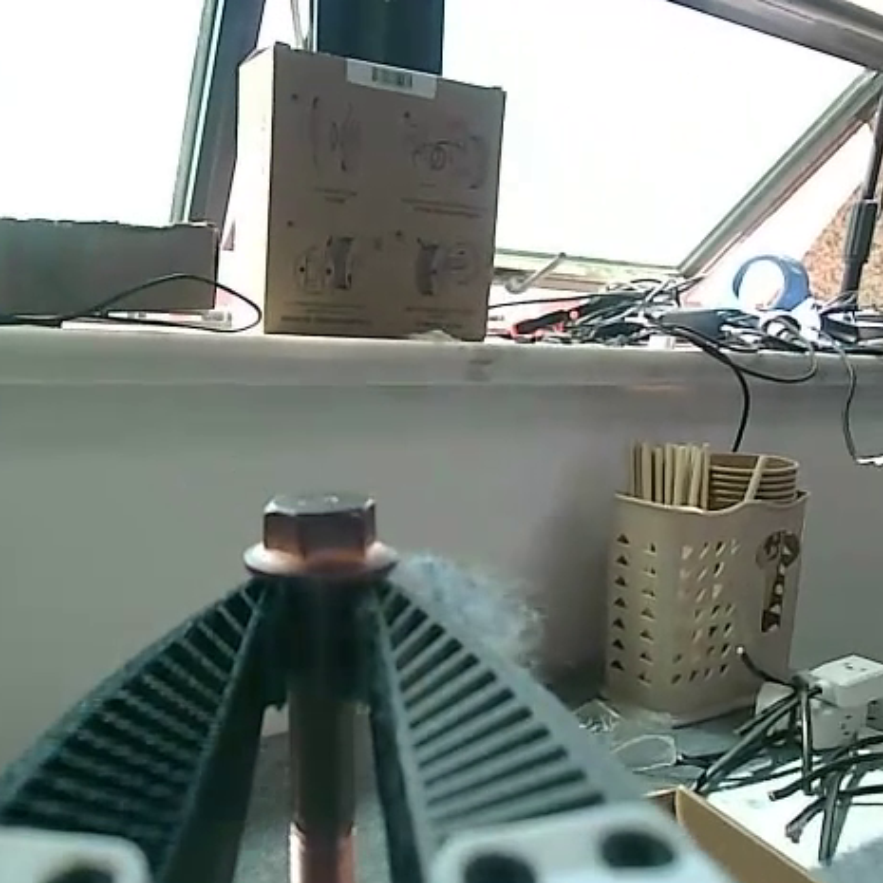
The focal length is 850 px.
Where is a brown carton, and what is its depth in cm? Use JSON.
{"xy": [375, 190], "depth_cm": 59.8}
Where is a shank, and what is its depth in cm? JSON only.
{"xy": [319, 684], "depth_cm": 11.8}
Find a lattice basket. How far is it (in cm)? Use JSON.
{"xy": [703, 589], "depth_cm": 60.8}
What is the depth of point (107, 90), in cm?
91.2
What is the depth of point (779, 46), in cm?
131.2
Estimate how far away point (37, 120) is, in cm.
88.4
